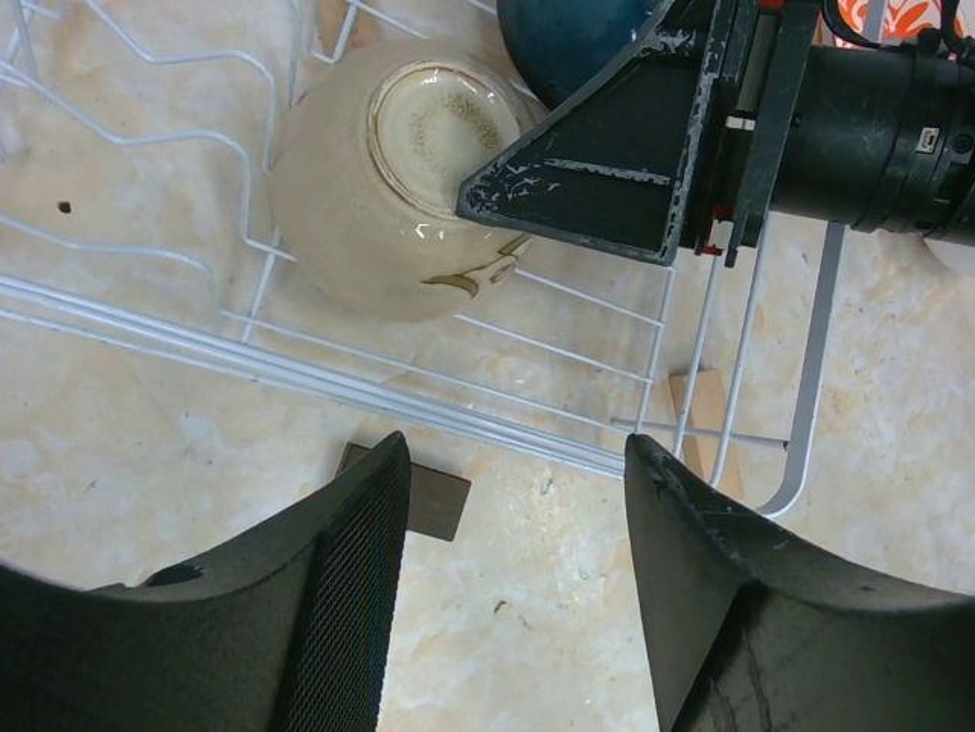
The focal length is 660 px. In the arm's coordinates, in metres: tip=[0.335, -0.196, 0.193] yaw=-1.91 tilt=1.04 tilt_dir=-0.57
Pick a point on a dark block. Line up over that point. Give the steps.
Dark block: pixel (437, 500)
Going straight down, the gripper lands at: (383, 450)
Error right in the picture: about 0.024 m
Error up in the picture: about -0.023 m
Picture right, in the arm's axes = (cos(yaw), sin(yaw)) = (cos(-1.91), sin(-1.91)) = (-0.333, -0.943)
Picture up, in the arm's axes = (-sin(yaw), cos(yaw)) = (0.943, -0.333)
Move = error right * picture right + error up * picture up = 0.024 * (-0.333, -0.943) + (-0.023) * (0.943, -0.333) = (-0.030, -0.015) m
Goal = tip + move = (0.335, -0.196) + (-0.030, -0.015) = (0.305, -0.211) m
Length of the move = sqrt((-0.030)^2 + (-0.015)^2) = 0.034 m
Lined up before the move (within 0.02 m)? 0.034 >= 0.02, so no
